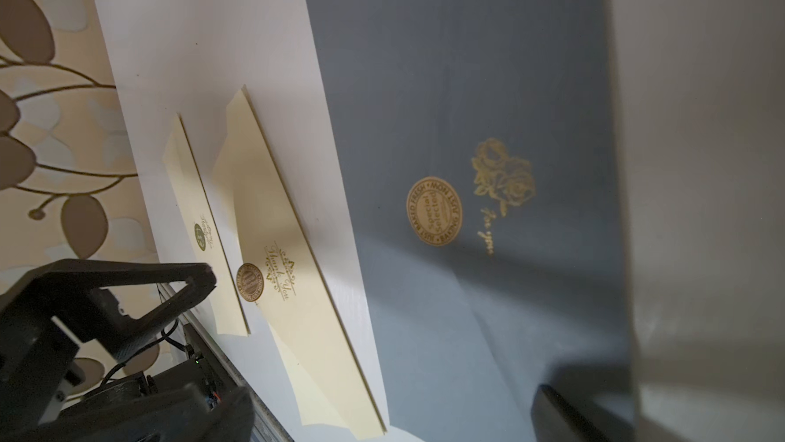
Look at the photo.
<question>Is the round bronze seal @ (251, 281) rightward of where the gripper currently is? Reply YES or NO.</question>
<answer>NO</answer>
<question>Is the fingertip distance to the gold seal @ (433, 204) shorter than 0.1m? Reply YES or NO.</question>
<answer>YES</answer>
<question>How far should I advance the hand so its fingertips are level with the envelope @ (333, 395)? Roughly is fine.</question>
<answer>Approximately 0.08m</answer>
<question>By how much, and which way, is the envelope @ (333, 395) off to the side of the gripper? Roughly is fine.</question>
<answer>0.04m to the left</answer>
<question>Tell me the along-axis distance from the gripper's tips to the round bronze seal @ (251, 281). Roughly is fine.</question>
<answer>Approximately 0.15m</answer>
